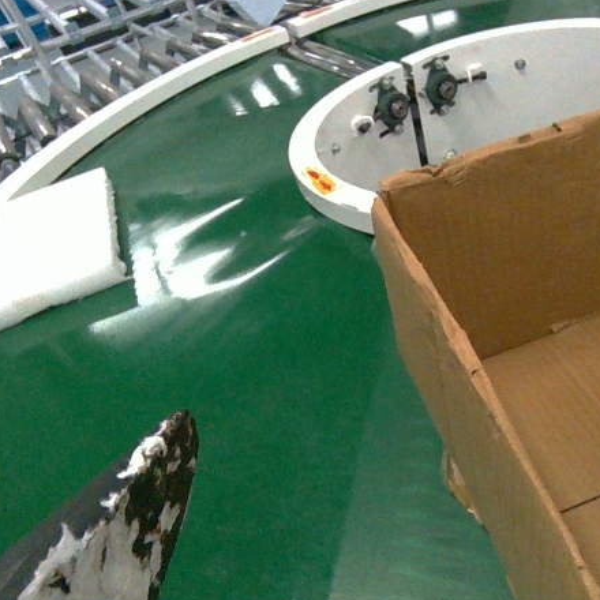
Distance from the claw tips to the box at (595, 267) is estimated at 39.3cm.
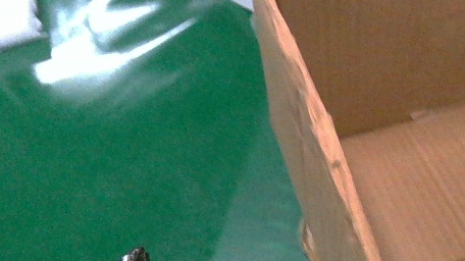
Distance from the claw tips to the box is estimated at 28.5cm.
